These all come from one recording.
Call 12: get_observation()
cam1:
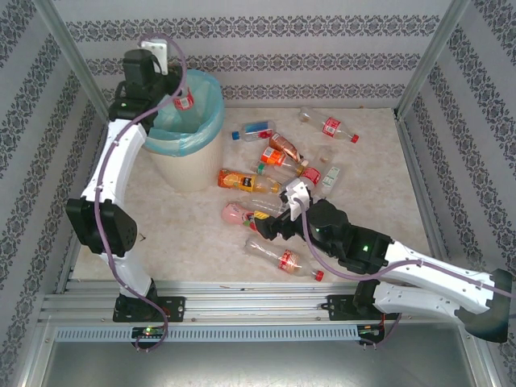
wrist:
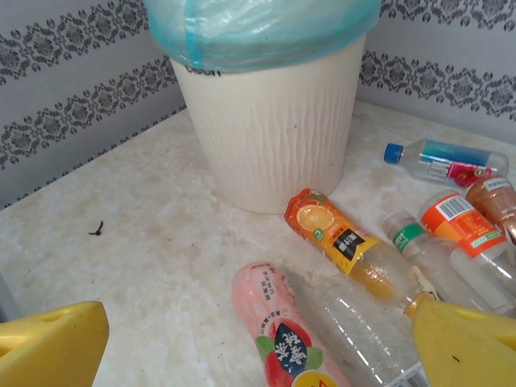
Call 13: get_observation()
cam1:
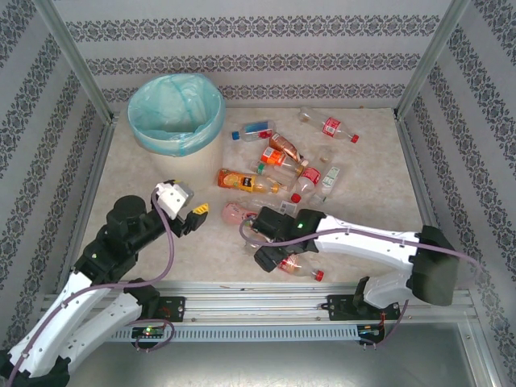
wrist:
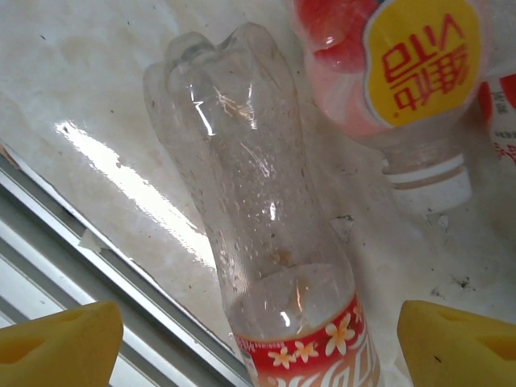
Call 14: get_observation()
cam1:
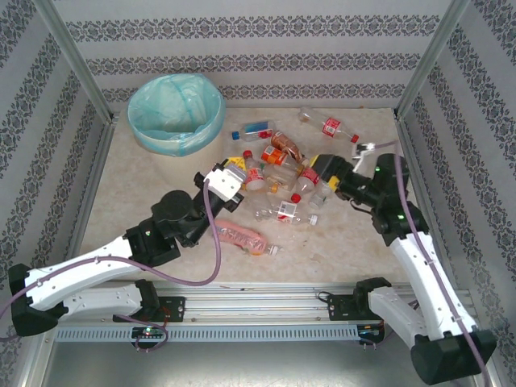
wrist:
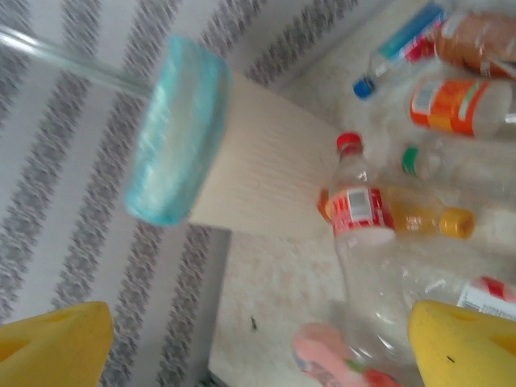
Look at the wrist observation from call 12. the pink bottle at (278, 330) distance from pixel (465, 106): 53.2 centimeters
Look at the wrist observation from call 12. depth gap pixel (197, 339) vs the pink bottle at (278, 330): 6.3 centimeters
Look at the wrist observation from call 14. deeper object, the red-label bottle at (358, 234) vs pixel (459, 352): the red-label bottle at (358, 234)
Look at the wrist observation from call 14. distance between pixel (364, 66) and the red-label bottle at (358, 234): 36.4 centimeters
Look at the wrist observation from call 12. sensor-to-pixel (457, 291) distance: 32.7 centimeters
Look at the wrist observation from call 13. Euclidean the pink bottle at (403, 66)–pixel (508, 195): 12.4 centimeters
